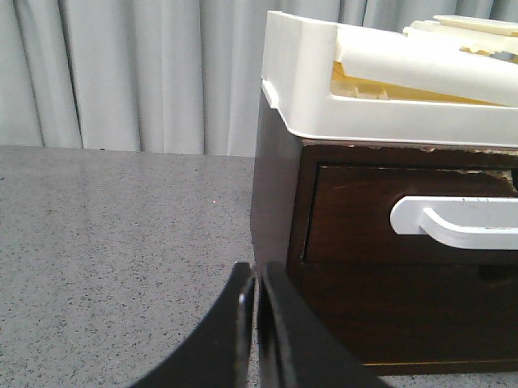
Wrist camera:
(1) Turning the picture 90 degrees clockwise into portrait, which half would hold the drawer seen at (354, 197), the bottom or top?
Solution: bottom
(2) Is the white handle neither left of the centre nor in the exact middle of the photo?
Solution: yes
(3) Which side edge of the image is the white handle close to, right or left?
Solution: right
